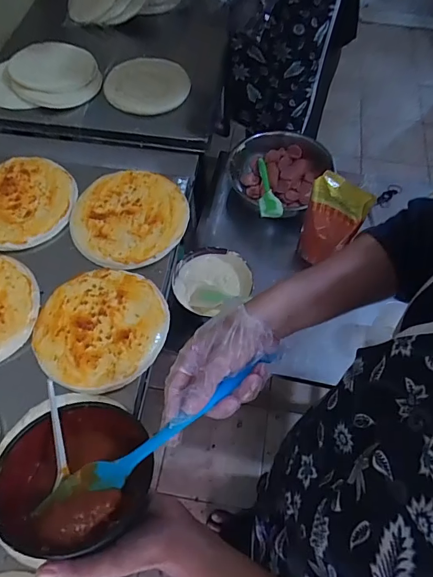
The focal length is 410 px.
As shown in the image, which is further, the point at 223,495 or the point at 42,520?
the point at 223,495

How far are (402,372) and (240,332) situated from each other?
0.142m

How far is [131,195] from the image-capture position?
2.431 ft

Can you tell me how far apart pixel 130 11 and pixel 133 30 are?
1.83 inches

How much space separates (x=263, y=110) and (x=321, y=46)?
0.709 ft

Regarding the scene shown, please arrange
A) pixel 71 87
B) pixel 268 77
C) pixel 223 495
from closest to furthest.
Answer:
pixel 71 87
pixel 268 77
pixel 223 495

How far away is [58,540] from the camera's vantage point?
337 mm

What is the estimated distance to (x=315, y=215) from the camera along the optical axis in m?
0.844

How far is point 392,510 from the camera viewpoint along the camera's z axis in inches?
10.40

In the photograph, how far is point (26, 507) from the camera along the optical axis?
401mm

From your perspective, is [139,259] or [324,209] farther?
[324,209]

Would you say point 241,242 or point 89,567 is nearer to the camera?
point 89,567

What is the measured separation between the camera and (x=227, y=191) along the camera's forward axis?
3.382 ft

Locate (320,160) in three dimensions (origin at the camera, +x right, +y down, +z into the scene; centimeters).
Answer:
(26.8, -33.0, 106.7)

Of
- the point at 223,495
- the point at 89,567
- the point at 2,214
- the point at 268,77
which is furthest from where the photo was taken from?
the point at 223,495

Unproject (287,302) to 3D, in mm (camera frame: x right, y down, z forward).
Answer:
(69, 14, 407)

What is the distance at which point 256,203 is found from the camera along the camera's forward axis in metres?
0.989

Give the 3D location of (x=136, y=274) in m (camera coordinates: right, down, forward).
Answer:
(-0.131, -0.023, 0.674)

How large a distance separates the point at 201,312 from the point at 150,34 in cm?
83.5

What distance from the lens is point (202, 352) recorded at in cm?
40.1

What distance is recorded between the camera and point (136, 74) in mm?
1097

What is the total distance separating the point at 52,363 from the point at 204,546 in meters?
0.343

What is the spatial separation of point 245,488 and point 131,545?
0.972 metres
